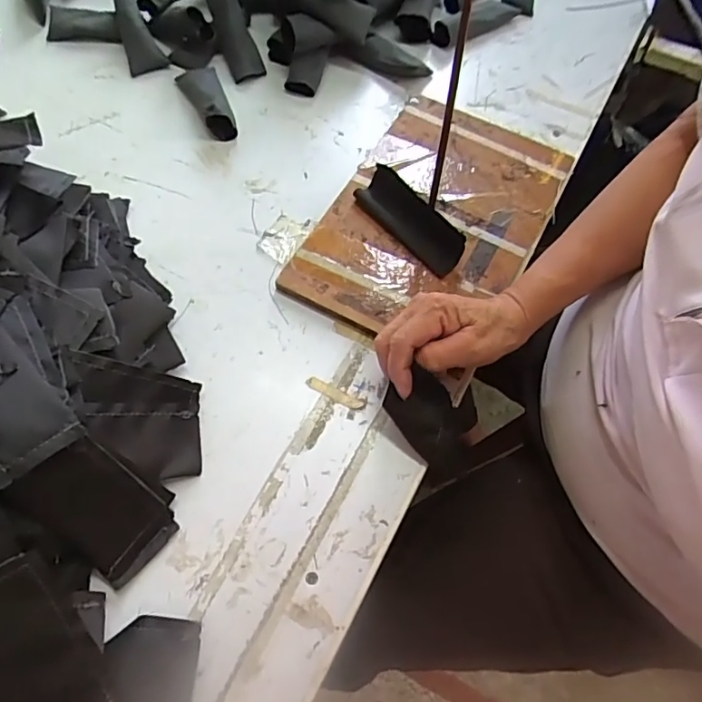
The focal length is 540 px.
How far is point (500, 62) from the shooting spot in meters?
0.606

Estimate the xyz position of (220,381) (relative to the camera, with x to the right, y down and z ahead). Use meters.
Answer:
(-0.105, 0.025, 0.436)

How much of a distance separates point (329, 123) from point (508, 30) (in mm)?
254

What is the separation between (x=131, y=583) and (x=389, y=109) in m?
0.502

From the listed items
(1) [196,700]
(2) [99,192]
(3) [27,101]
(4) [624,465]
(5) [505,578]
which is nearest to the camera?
(1) [196,700]

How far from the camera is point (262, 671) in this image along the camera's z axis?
13.68 inches

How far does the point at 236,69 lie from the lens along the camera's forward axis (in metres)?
0.581

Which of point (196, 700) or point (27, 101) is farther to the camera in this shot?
point (27, 101)

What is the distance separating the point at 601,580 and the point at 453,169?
1.250 feet

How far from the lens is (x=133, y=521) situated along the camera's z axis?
14.52 inches

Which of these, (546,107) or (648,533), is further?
(546,107)

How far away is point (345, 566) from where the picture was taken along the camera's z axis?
375mm

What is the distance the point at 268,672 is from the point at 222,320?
265 mm

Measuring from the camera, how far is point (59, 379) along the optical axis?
0.346 metres

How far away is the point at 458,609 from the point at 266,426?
20.9 centimetres

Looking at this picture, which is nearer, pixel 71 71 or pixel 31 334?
pixel 31 334

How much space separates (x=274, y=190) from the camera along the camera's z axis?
0.526m

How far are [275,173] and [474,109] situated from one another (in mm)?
224

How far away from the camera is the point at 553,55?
62.2cm

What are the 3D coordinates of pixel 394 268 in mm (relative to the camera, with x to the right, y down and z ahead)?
(38, -72, 477)

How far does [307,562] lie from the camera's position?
1.232 feet

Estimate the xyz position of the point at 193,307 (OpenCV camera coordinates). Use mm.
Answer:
(-136, -38, 466)

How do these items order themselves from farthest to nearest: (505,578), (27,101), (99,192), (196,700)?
(27,101)
(99,192)
(505,578)
(196,700)
